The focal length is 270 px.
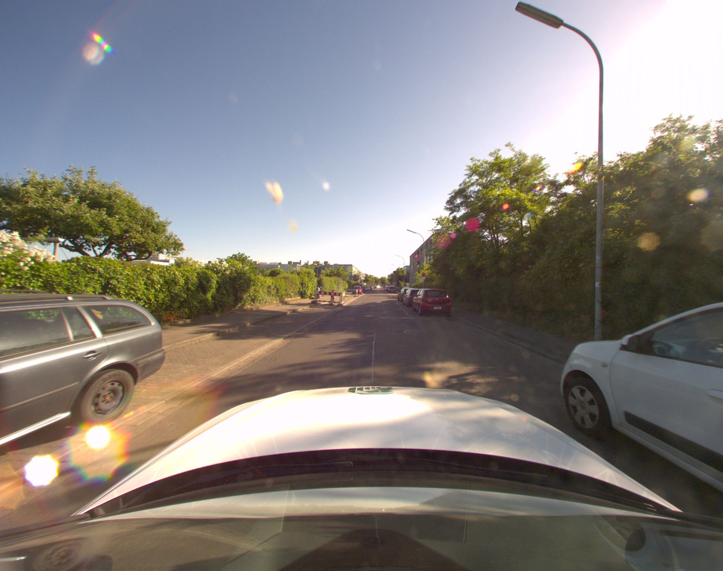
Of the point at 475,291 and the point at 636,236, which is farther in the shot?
the point at 475,291

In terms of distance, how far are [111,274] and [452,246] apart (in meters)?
15.7

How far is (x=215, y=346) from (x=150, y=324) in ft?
11.0

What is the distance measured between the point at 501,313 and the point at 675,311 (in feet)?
37.5

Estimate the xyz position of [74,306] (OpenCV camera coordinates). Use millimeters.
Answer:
(-3219, 247, 2977)

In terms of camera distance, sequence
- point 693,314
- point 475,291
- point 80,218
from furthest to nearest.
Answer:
point 475,291, point 80,218, point 693,314

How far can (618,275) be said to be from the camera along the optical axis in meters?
7.01

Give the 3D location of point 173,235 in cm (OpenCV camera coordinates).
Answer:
(-809, -199, 1131)

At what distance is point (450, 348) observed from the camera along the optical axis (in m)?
6.82

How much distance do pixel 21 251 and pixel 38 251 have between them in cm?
29

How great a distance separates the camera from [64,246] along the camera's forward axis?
8.64 meters

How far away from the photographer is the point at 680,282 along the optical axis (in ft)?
18.1

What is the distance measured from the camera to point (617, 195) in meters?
6.90

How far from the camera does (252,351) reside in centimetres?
663

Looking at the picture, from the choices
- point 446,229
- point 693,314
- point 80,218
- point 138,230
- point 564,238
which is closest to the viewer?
point 693,314

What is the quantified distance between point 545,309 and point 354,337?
23.1ft

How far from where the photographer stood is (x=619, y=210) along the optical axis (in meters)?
6.72

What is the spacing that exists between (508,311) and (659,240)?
700 cm

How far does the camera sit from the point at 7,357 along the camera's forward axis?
2.28 meters

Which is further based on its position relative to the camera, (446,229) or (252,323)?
(446,229)

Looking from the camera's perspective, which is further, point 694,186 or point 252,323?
point 252,323

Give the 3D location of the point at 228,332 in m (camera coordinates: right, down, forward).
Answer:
(-4.49, 1.56, 8.78)

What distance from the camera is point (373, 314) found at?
1522 cm
